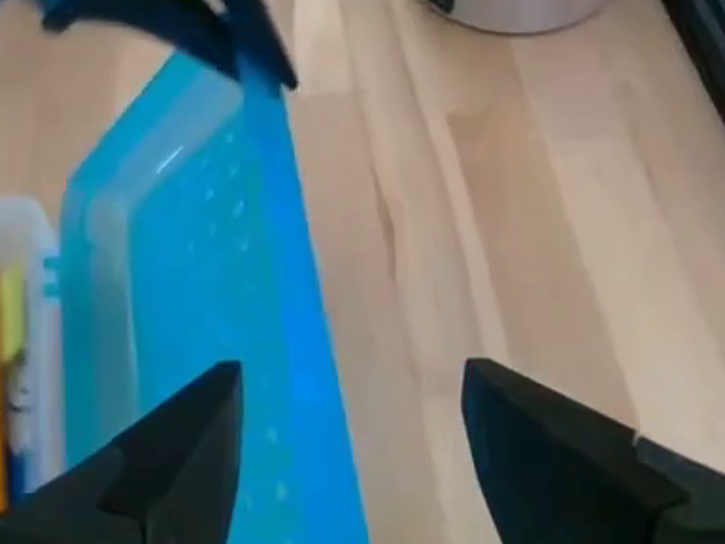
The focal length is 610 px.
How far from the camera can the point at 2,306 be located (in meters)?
0.259

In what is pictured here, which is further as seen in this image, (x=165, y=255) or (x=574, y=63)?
(x=574, y=63)

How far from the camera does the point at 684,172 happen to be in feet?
1.106

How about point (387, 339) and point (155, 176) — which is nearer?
point (155, 176)

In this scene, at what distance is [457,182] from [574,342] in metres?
0.102

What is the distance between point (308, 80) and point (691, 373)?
252 millimetres

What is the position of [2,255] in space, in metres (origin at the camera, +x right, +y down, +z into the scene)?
(-0.169, -0.008, 0.271)

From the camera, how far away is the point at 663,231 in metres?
0.321

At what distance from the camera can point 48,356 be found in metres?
0.251

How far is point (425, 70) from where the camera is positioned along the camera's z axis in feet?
1.202

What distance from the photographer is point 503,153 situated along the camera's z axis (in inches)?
13.42

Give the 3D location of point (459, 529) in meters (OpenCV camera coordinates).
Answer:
(0.040, 0.108, 0.256)

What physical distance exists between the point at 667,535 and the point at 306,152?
0.299m

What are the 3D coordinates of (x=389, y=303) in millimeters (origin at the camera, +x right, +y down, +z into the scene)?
(12, 15, 300)

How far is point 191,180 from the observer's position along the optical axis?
240 millimetres

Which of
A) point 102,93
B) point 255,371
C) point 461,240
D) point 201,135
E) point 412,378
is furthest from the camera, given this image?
point 102,93

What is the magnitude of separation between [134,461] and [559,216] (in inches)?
11.49

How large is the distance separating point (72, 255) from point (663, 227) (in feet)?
0.950

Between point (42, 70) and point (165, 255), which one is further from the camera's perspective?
point (42, 70)

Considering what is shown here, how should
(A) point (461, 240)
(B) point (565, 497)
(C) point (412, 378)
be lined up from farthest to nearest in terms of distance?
(A) point (461, 240) > (C) point (412, 378) > (B) point (565, 497)

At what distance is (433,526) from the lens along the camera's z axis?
25.7cm

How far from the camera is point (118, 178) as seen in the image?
26.7 centimetres

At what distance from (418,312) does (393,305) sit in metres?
0.012
